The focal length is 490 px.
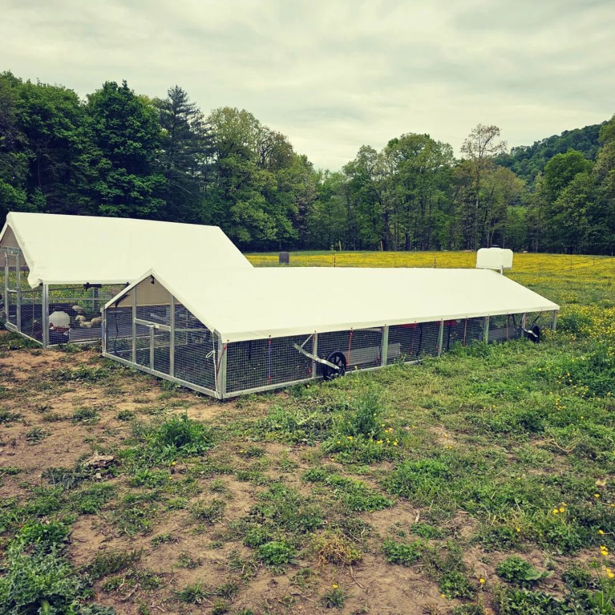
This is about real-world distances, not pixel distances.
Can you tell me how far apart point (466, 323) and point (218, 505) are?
386 inches

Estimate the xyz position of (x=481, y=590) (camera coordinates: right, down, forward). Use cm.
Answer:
(134, 217, 373)

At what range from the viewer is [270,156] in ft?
187

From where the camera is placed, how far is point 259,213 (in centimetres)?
4928

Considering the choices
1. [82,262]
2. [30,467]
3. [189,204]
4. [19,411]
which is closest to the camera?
[30,467]

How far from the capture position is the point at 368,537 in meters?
4.38

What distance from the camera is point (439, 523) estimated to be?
4641mm

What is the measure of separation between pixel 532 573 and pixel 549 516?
3.30 feet

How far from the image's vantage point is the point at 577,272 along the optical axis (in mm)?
29906

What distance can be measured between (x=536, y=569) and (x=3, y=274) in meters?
15.9

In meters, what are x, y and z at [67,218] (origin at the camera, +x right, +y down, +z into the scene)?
(-7.16, -2.65, 14.47)

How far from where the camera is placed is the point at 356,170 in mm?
60281

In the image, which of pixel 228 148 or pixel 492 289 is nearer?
pixel 492 289

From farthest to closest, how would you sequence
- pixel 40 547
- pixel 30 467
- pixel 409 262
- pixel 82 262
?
pixel 409 262
pixel 82 262
pixel 30 467
pixel 40 547

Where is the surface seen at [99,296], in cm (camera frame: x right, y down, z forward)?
(-585, -30, 1364)

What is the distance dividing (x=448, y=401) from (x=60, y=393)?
22.4ft

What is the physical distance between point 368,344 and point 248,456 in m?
5.22

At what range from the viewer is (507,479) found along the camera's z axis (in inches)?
218

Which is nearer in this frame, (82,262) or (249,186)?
(82,262)

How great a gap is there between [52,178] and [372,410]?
38.0 metres

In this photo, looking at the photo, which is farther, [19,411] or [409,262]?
[409,262]

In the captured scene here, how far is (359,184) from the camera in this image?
6044cm

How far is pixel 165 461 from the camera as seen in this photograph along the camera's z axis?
5.79m
